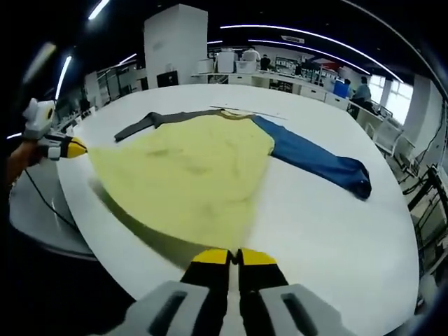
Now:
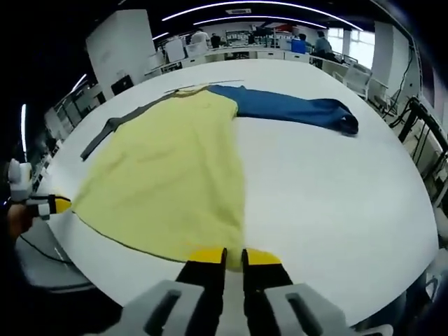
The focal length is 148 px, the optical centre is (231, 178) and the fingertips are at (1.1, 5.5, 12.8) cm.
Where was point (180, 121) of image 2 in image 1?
[221, 144]
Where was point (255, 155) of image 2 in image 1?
[277, 196]
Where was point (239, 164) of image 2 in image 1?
[259, 200]
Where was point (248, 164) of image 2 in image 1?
[269, 203]
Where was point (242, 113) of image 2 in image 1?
[276, 153]
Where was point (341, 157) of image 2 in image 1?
[347, 218]
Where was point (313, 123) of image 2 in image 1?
[333, 180]
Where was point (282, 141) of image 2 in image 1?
[302, 191]
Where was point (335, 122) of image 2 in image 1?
[353, 183]
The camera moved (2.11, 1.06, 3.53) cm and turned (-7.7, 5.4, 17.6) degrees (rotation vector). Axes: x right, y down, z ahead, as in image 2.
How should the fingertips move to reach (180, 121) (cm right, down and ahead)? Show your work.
Same point in image 1: (221, 144)
Lens distortion: too large to triangulate
Depth by eye ≈ 26.0 cm
Right of the camera ≈ -10.0 cm
Down from the camera ≈ -11.2 cm
Offset = (right, down, depth) - fingertips = (-10.0, -11.2, 26.0) - (1.1, 5.5, 12.8) = (-11.1, -16.7, 13.2) cm
Between the fingers? no
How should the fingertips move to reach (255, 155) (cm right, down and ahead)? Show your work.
Same point in image 1: (277, 196)
Lens distortion: too large to triangulate
Depth by eye ≈ 18.6 cm
Right of the camera = (x - centre x) × depth / focal length = (255 - 231) × 18.6 / 148 = 3.0 cm
Down from the camera = (y - centre y) × depth / focal length = (155 - 178) × 18.6 / 148 = -2.9 cm
Offset = (right, down, depth) - fingertips = (3.0, -2.9, 18.6) - (1.1, 5.5, 12.8) = (1.9, -8.4, 5.8) cm
Between the fingers? no
